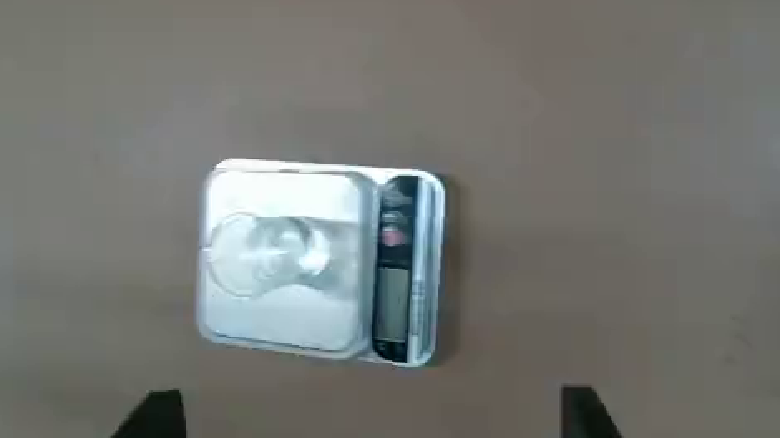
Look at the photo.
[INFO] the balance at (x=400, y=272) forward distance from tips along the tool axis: 32.3 cm
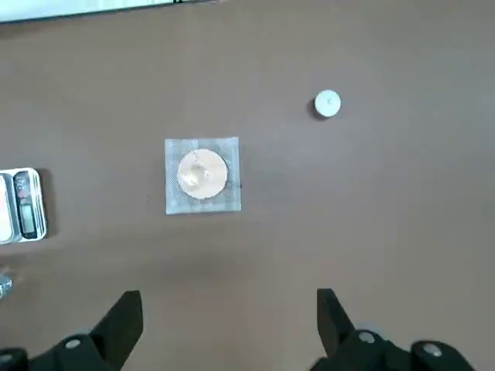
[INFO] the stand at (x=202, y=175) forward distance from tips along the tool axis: 34.9 cm
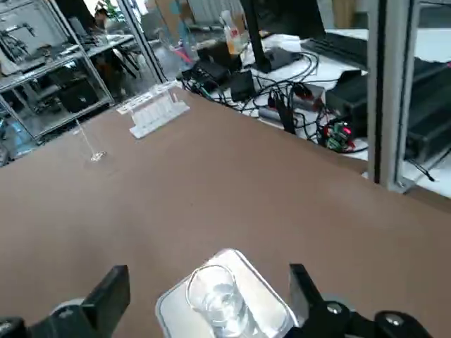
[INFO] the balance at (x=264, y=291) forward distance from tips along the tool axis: 18.6 cm
